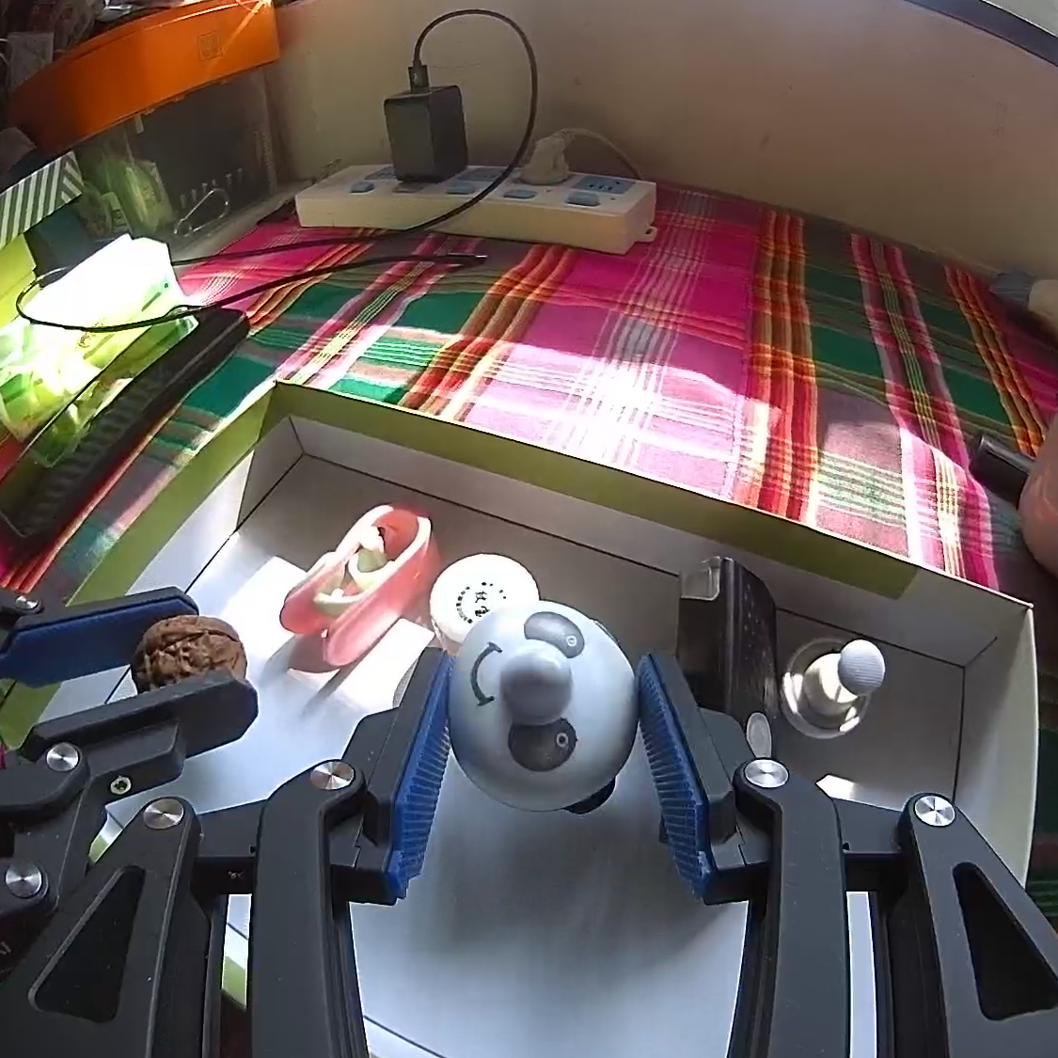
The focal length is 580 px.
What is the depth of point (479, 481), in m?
0.171
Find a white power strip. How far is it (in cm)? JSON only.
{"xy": [484, 213], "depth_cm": 31.6}
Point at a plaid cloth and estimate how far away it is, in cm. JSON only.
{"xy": [640, 359], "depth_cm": 23.4}
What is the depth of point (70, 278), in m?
0.233
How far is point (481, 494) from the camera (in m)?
0.174
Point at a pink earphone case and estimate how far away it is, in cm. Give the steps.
Pixel: (363, 590)
Edges: (332, 551), (400, 616)
Size in the image = √((400 - 332)² + (616 - 551)²) = 94 px
Real size ≈ 2.6 cm
Depth = focal length × real size / size in the image = 580 × 2.6 / 94 = 16.0 cm
